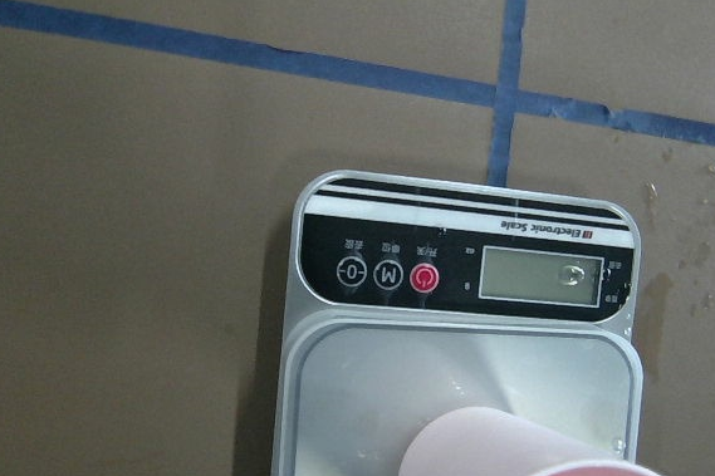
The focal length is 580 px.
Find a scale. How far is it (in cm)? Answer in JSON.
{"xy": [441, 297], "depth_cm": 23.3}
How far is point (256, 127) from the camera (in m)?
0.235
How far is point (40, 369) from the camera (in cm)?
22.4
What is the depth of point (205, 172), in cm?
23.2
